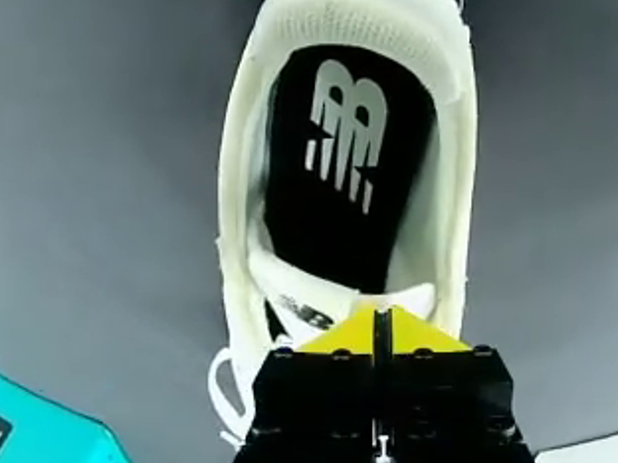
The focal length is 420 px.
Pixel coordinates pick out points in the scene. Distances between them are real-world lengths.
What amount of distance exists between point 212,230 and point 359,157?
0.345 ft

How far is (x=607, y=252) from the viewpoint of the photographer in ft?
0.69

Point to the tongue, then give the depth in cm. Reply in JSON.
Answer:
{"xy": [333, 303], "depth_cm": 11.5}

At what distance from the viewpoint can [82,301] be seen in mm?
270

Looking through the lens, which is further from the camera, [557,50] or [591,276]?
[591,276]

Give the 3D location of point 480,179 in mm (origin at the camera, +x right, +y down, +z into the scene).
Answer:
(86, -25, 197)

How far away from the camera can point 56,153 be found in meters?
0.22

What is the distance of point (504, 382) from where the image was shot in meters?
0.07

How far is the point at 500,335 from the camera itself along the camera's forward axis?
24.3 centimetres

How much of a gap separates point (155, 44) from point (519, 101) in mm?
184

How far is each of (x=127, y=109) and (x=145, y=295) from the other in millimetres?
118

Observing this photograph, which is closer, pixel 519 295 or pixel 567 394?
pixel 519 295

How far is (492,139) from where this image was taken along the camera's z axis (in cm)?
18.7

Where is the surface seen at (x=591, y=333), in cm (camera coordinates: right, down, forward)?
(19.1, 8.2, 24.0)

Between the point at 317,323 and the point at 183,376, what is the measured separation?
0.696ft

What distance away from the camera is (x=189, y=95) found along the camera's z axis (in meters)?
0.19

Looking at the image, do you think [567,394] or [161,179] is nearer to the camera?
[161,179]

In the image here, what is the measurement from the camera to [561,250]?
0.21 m
